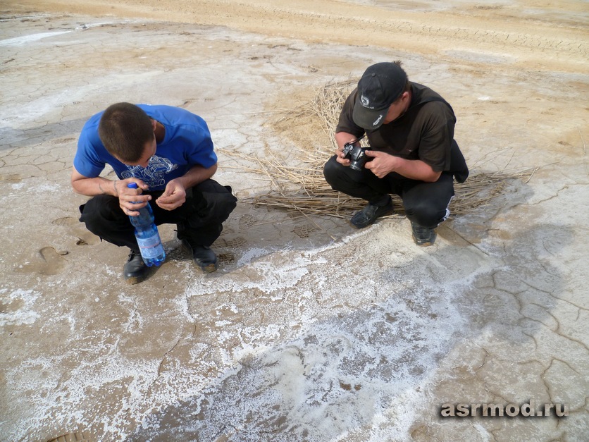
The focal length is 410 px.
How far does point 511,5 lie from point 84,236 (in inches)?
430

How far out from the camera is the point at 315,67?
6367 mm

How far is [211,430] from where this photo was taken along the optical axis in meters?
1.82

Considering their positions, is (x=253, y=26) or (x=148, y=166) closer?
(x=148, y=166)

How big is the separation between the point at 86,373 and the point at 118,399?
0.26 meters

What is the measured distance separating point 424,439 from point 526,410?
50cm

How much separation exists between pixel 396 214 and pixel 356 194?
1.31ft

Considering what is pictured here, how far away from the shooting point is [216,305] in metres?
2.43

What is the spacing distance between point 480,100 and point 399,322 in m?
3.78

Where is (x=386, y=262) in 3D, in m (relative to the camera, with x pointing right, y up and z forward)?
(0.61, -0.28, 2.71)

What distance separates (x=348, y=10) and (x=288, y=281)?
9.02 meters

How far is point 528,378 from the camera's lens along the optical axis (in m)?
1.94

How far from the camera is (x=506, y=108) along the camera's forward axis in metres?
4.72

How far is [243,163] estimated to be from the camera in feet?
12.9

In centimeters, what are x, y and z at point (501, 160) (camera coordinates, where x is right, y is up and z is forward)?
(190, 56, 374)

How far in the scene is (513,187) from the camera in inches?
132

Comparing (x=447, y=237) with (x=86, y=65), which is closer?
(x=447, y=237)

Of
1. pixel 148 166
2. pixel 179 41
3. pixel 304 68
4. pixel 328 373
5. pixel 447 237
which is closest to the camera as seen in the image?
pixel 328 373

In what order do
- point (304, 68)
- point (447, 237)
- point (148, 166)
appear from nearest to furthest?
point (148, 166) < point (447, 237) < point (304, 68)

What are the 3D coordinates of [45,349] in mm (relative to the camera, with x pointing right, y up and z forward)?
(-1337, -688, 2189)

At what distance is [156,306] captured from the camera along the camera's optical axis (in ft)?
7.98

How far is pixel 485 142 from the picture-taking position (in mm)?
4043

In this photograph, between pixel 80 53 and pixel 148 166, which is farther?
pixel 80 53
